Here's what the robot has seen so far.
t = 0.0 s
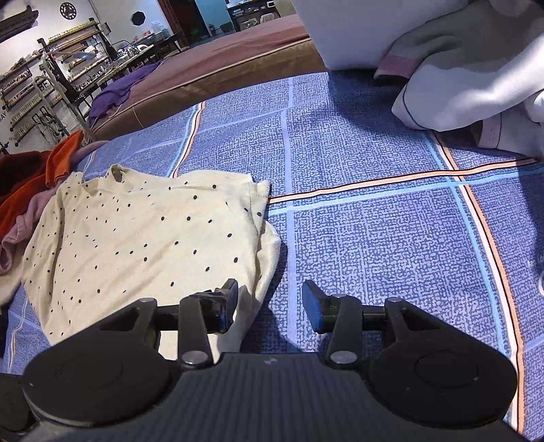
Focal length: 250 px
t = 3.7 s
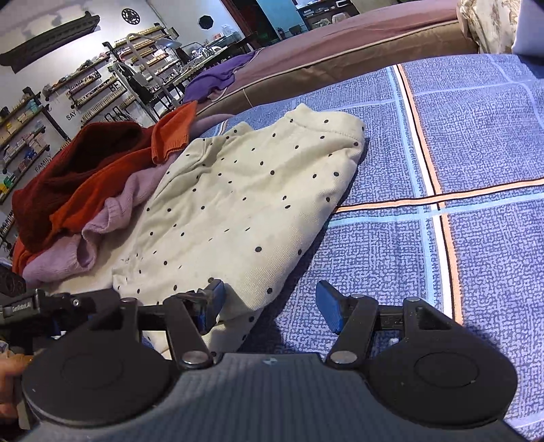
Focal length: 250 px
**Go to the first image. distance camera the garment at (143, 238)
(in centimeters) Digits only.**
26.7

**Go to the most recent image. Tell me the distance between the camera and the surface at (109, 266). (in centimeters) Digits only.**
36.0

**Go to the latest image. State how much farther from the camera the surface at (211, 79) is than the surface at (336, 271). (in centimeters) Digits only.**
73.0

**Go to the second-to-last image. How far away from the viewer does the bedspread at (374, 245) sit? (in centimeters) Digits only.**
18.8

